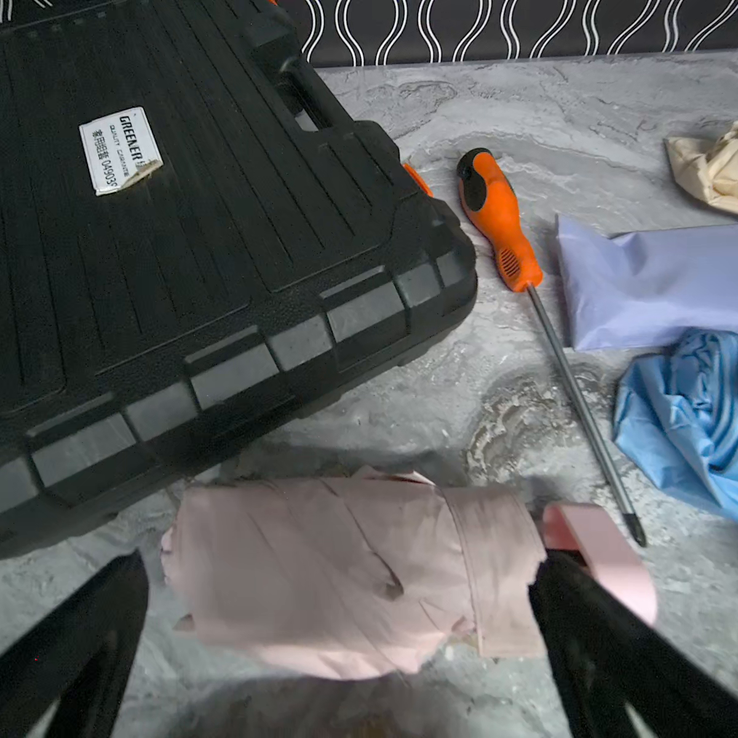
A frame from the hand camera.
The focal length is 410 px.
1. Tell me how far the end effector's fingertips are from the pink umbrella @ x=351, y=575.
Looks like 6.6 centimetres.
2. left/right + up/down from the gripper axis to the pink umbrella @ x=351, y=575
Go 0.3 centimetres right and 5.2 centimetres down.
